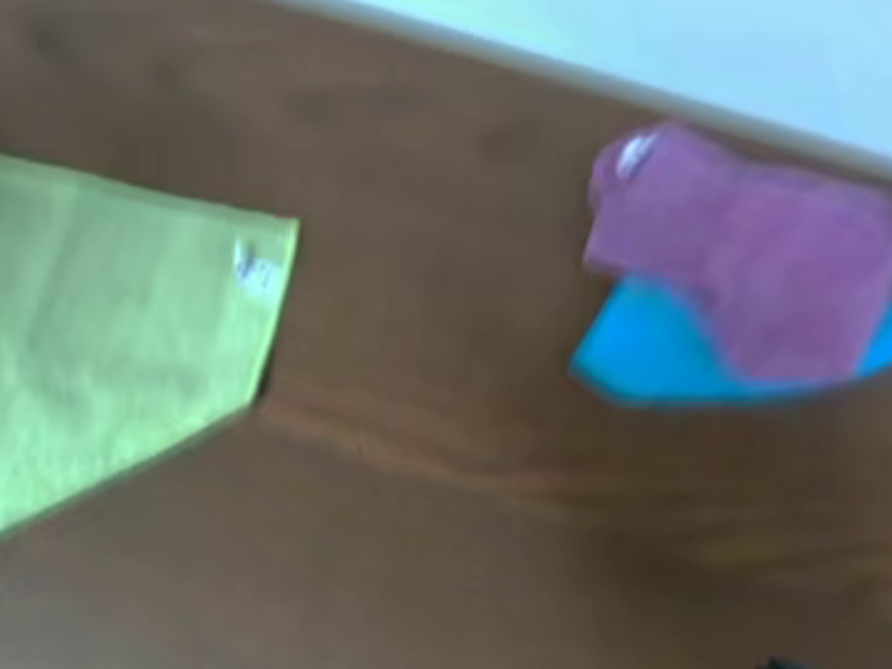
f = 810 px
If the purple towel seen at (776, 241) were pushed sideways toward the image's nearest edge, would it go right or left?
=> Right.
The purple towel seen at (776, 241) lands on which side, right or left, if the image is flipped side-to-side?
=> Left.
